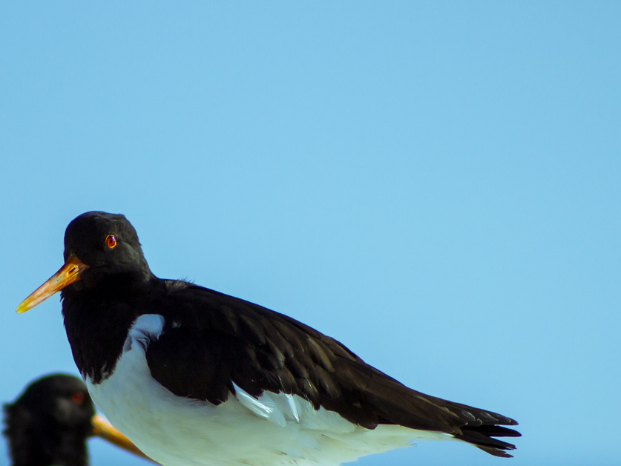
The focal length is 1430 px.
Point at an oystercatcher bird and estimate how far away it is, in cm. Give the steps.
Position in the image: (231, 378)
Opposite edges: (33, 295), (505, 454)
Span in the image = √((505 - 33)² + (454 - 295)²) = 498 px
Actual span ≈ 30.9 cm
Distance from the camera = focal length · actual span / span in the image = 1430 · 30.9 / 498 = 88.7 cm
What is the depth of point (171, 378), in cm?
86.6
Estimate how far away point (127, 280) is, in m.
0.955
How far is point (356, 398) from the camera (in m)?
0.889
